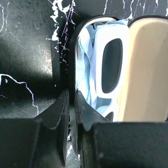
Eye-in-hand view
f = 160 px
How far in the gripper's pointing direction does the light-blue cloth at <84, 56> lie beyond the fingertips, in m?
About 0.007 meters.

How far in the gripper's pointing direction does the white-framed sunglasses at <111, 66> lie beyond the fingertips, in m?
About 0.012 meters.

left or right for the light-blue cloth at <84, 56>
Pretty sure it's right.

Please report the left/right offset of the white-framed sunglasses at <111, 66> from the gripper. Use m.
Best guess: 0.035 meters to the right.

